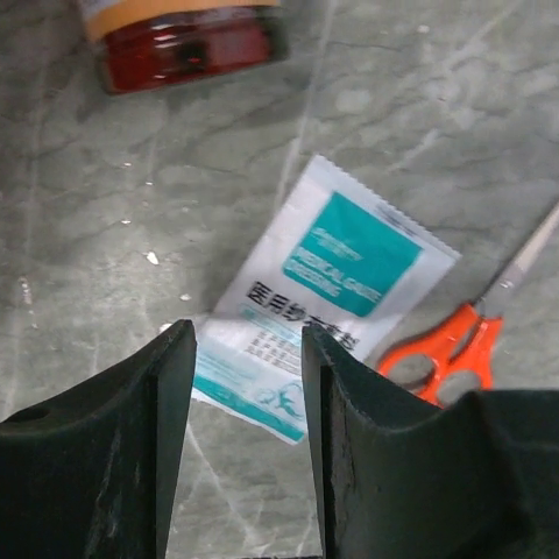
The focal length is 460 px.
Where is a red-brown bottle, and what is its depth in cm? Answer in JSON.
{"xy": [182, 41], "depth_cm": 8.8}
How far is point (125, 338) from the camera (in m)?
0.168
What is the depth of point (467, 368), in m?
0.169
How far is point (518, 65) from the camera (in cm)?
12.6
